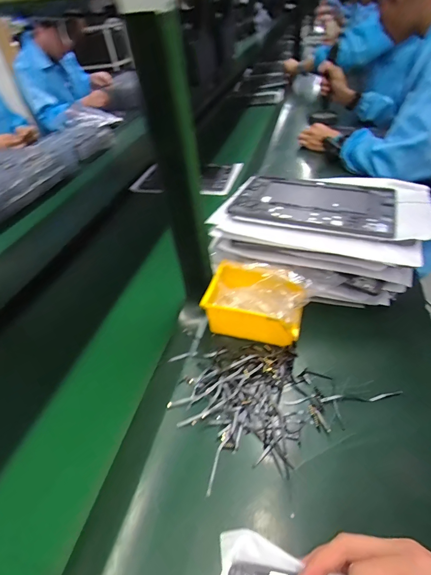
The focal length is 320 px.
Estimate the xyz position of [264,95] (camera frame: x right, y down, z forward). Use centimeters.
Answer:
(23.2, -91.1, 152.9)

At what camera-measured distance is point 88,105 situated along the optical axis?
138.3 cm

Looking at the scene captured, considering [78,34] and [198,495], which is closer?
[198,495]

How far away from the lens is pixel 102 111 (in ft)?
4.457

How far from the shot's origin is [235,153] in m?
1.050

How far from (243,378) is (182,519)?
17.4 cm

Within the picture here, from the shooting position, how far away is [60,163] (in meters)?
1.016

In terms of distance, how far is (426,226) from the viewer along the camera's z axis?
51.8 cm

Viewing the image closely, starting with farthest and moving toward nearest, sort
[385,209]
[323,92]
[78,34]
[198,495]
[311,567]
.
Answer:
[78,34] → [323,92] → [385,209] → [198,495] → [311,567]

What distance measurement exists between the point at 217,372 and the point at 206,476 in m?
0.129

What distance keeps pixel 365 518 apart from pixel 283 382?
0.165 meters

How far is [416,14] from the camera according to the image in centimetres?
68.3

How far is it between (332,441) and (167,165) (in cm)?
39.5

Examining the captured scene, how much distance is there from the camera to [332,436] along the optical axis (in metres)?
0.387

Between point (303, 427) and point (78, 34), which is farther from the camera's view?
point (78, 34)

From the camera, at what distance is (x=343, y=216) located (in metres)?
0.505

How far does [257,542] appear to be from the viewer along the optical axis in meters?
0.305

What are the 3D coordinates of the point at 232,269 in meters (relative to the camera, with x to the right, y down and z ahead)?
(0.026, -0.029, 0.502)

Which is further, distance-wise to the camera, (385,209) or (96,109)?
(96,109)

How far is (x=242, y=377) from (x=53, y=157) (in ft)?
3.054

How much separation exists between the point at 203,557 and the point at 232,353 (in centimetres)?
23.7

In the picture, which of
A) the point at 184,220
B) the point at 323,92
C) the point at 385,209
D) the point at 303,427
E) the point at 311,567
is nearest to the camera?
the point at 311,567

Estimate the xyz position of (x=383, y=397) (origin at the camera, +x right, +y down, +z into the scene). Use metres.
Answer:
(0.218, 0.143, 0.419)
